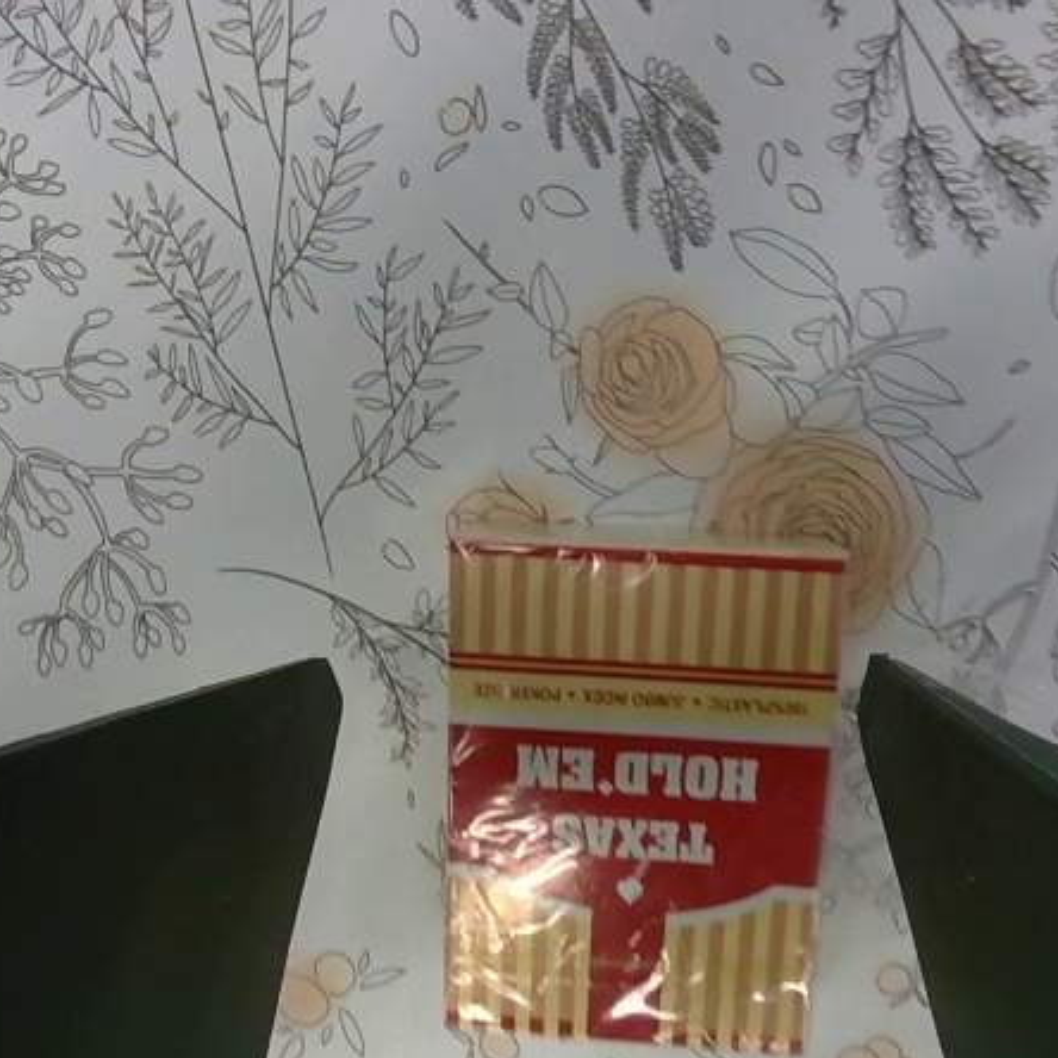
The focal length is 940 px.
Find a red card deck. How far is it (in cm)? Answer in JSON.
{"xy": [642, 689], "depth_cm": 15.5}
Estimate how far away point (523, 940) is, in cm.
16.3
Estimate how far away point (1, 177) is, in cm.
16.9
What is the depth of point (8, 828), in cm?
7.7
